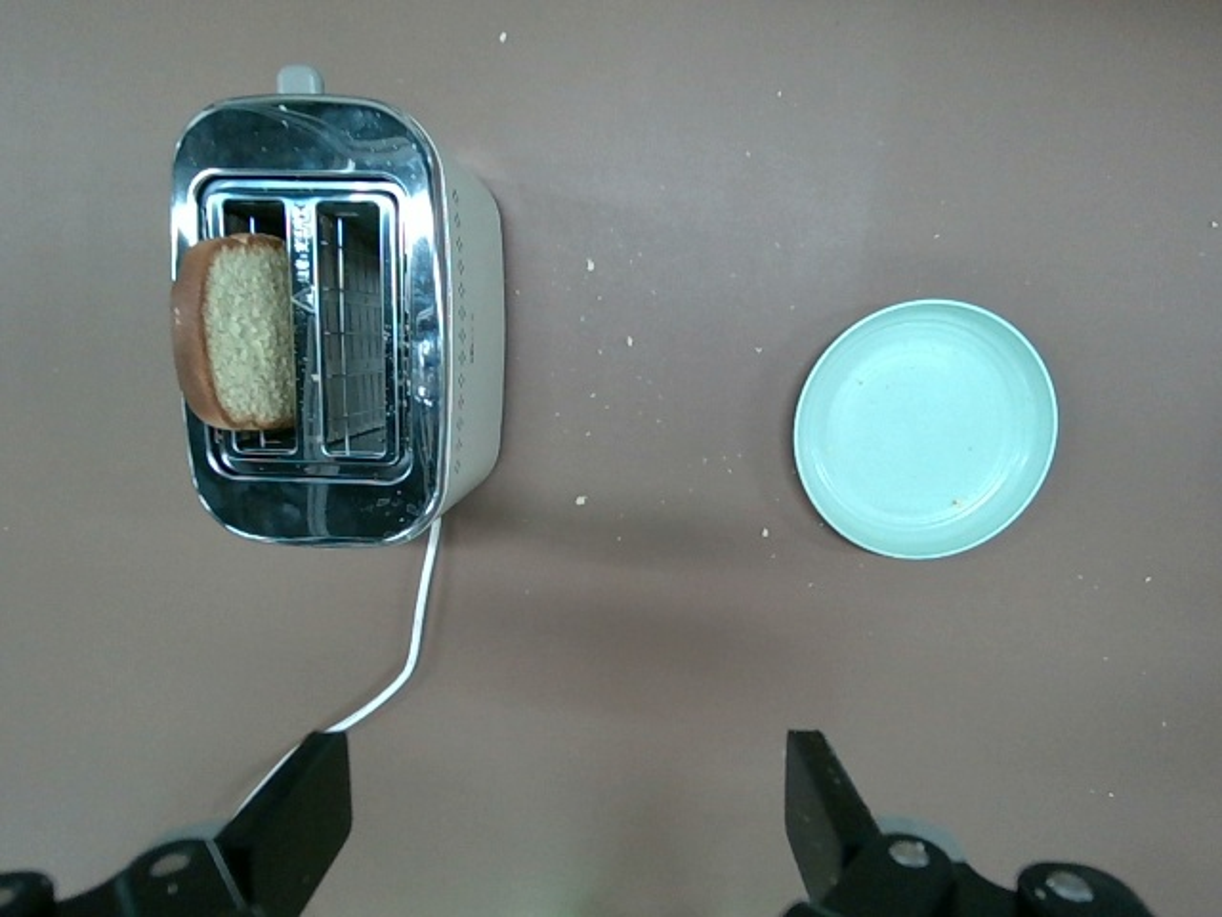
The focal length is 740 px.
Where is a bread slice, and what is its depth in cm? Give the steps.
Position in the image: (231, 297)
Endpoints: (229, 236), (237, 429)
Span in the image = √((237 − 229)² + (429 − 236)²) = 193 px
True span ≈ 10.0 cm
Depth = focal length × true span / span in the image = 740 × 10.0 / 193 = 38.3 cm
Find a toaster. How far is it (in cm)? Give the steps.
Position in the image: (388, 228)
Endpoints: (337, 96), (337, 543)
Span in the image = 543 − 96 = 447 px
True span ≈ 24.1 cm
Depth = focal length × true span / span in the image = 740 × 24.1 / 447 = 39.9 cm
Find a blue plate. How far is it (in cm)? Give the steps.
Position in the image: (927, 405)
Endpoints: (795, 428), (1056, 428)
Span in the image = 1056 − 795 = 261 px
True span ≈ 19.7 cm
Depth = focal length × true span / span in the image = 740 × 19.7 / 261 = 55.9 cm
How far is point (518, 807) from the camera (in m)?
0.65
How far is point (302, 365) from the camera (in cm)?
40.7
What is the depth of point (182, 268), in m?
0.36
